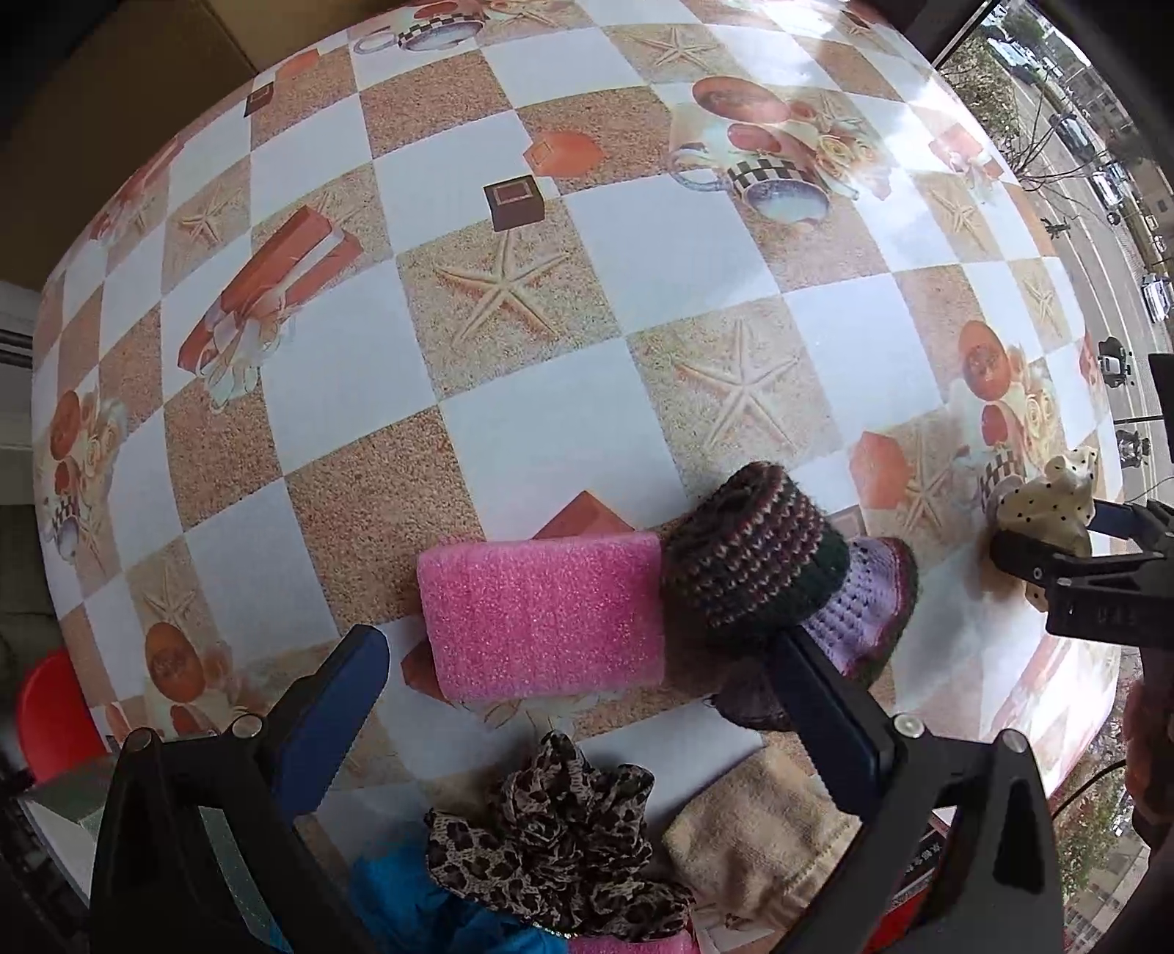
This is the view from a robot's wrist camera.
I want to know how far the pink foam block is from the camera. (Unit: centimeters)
12.1 cm
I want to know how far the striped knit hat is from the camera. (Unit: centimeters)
9.7 cm
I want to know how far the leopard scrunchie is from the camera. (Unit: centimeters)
12.3 cm
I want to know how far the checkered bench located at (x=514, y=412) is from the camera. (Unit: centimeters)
14.3 cm
